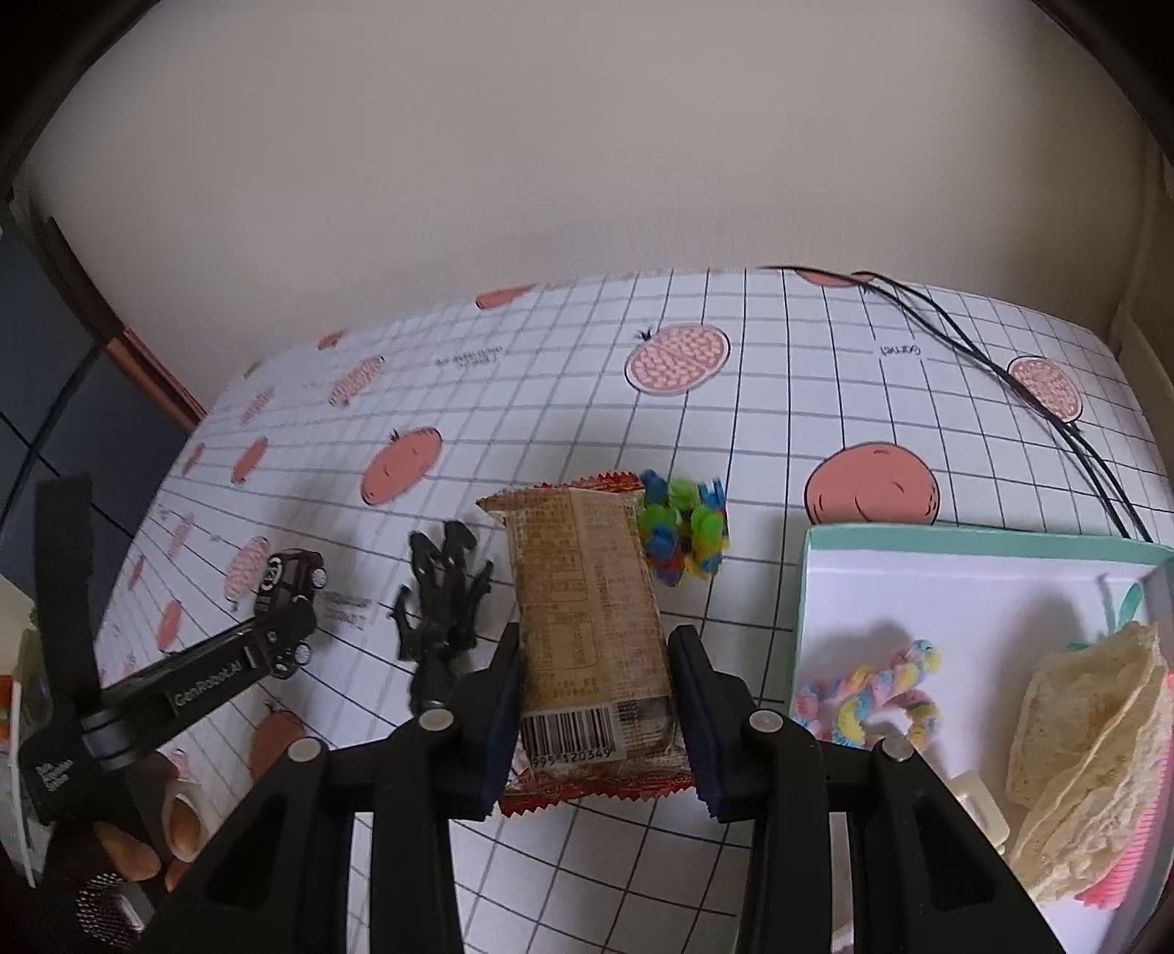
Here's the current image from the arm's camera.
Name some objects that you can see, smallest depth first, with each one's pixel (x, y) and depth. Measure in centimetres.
pastel fuzzy hair tie: [859, 695]; 11.5 cm
black plastic figurine: [449, 602]; 19.7 cm

